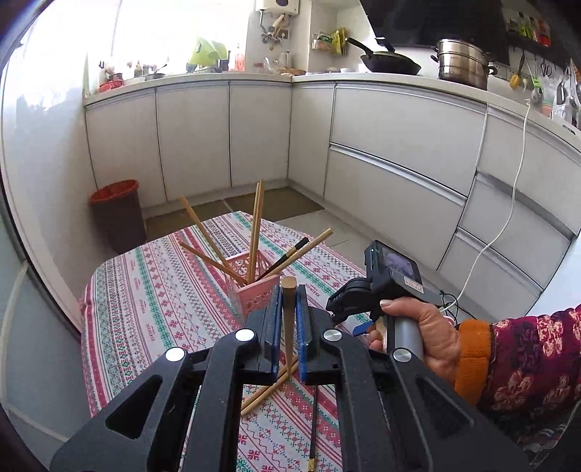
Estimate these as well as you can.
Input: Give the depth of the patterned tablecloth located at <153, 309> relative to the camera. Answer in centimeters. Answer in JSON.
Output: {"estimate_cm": 35.7}
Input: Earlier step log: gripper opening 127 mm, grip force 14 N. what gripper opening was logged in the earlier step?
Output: 127 mm
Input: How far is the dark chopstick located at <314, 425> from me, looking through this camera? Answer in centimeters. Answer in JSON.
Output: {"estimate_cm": 21.8}
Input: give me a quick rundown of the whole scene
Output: A black gripper is over a patterned cloth in a kitchen, with a wooden stick at its fingertips. A pink perforated holder with several sticks in it stands on the cloth, and more sticks lie nearby. A person's hand is on a black handheld device at the right, with pale cabinets and cookware on the counter behind.
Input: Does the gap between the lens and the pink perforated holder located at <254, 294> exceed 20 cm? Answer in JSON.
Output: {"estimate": true}
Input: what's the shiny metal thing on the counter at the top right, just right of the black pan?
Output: It's a stainless steel cooking pot.
